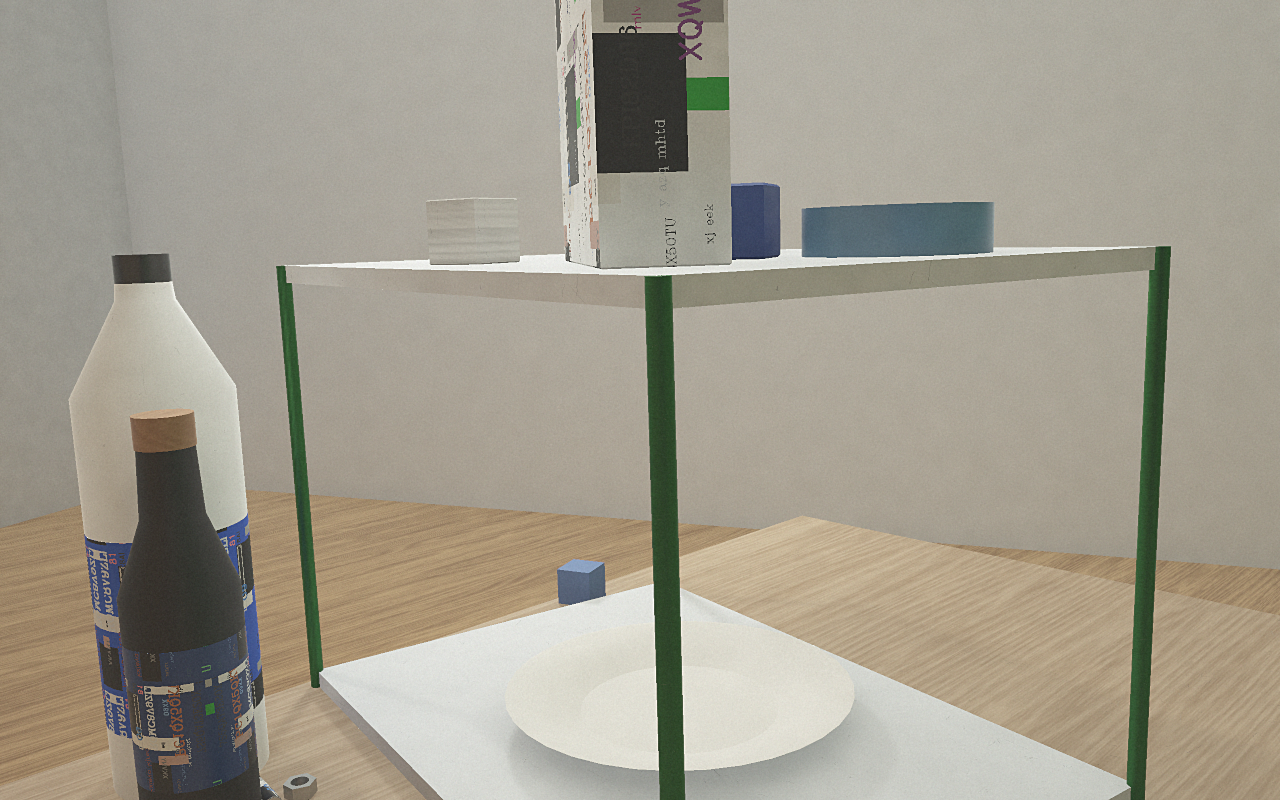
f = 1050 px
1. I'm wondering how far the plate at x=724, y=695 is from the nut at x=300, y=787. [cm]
Approx. 26.4 centimetres
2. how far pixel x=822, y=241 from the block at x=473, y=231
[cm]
Approx. 19.3 centimetres
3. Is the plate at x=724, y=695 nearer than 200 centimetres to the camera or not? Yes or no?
Yes
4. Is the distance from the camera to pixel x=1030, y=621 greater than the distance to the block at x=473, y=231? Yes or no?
Yes
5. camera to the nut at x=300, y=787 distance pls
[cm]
Approx. 60.0 centimetres
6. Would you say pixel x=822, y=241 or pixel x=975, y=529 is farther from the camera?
Pixel x=975, y=529
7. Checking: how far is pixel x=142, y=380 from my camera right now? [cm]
Approx. 57.1 centimetres
